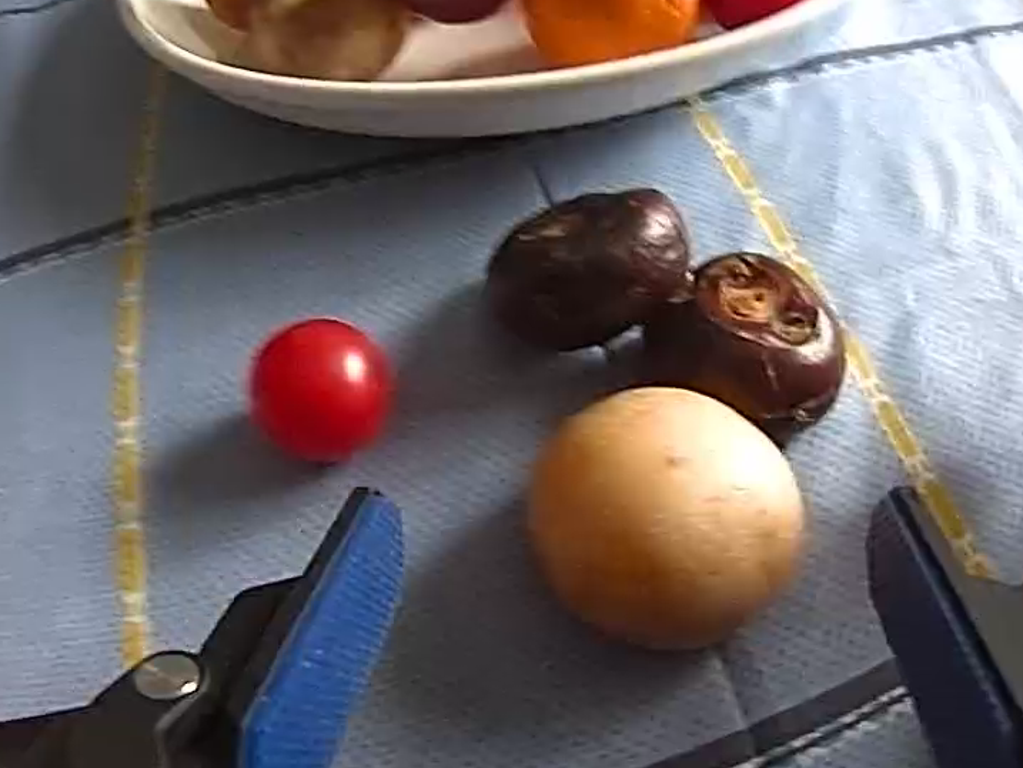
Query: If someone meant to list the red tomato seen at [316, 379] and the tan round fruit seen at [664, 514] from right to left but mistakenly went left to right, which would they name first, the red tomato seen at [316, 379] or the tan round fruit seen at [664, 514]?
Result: The red tomato.
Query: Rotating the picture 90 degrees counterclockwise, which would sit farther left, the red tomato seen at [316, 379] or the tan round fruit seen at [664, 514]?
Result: The red tomato.
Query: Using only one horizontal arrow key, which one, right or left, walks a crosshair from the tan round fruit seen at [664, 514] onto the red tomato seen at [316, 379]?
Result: Left.
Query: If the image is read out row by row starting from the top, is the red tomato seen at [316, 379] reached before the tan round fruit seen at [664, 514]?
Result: Yes.
